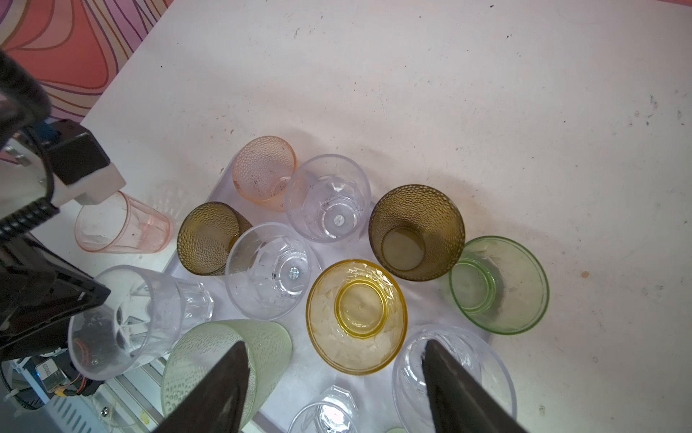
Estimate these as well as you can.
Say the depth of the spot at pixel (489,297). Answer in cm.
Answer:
Depth: 25.9 cm.
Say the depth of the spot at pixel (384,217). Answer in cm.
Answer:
Depth: 24.9 cm.
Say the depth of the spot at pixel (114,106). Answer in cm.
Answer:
Depth: 45.0 cm.
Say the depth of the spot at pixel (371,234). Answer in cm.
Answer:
Depth: 20.8 cm.
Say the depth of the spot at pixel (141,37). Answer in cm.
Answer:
Depth: 52.9 cm.
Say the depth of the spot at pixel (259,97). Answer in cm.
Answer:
Depth: 39.7 cm.
